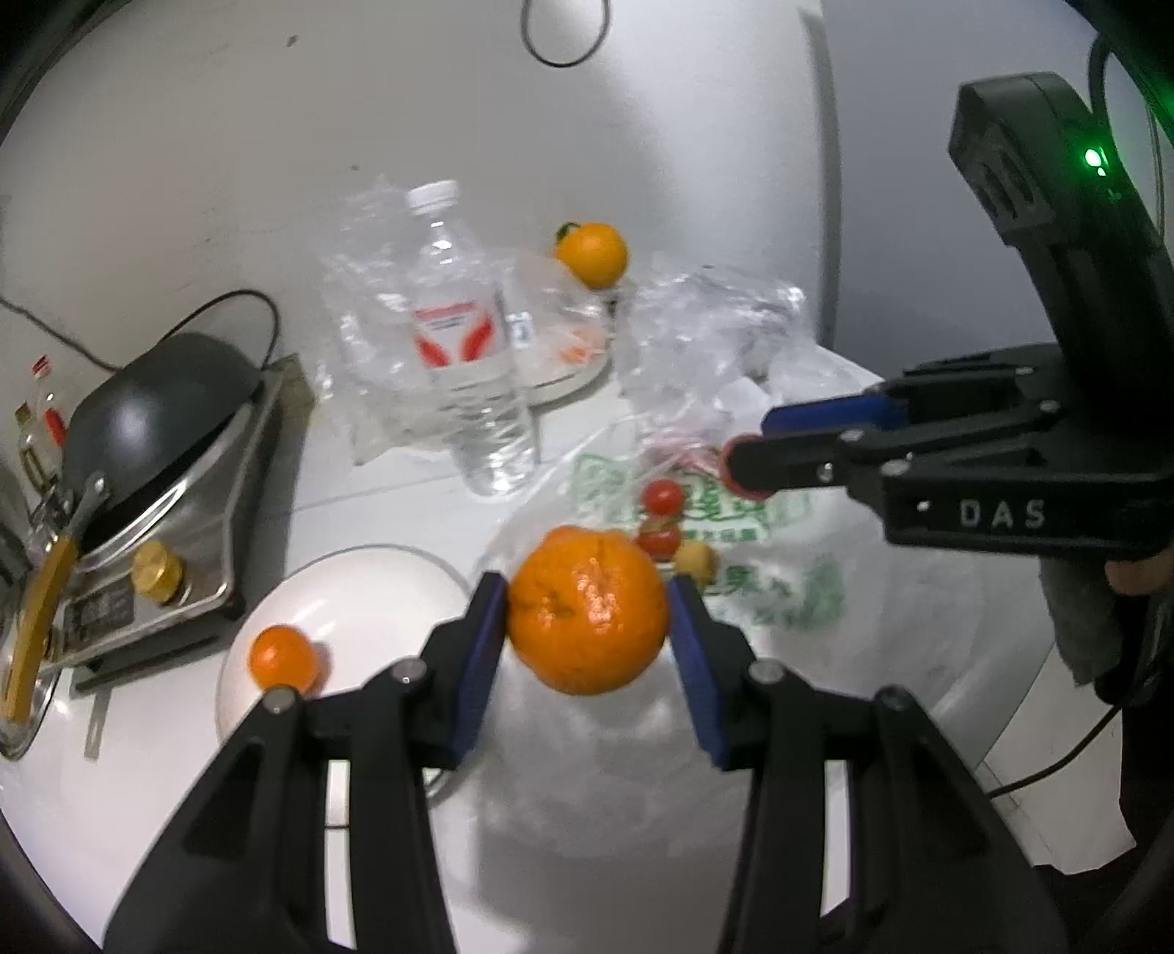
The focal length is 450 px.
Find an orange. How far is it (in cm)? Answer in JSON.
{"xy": [588, 604], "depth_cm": 10.2}
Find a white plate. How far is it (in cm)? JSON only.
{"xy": [368, 604], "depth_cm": 25.0}
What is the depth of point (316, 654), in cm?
20.7
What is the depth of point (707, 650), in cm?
8.5
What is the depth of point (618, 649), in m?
0.10
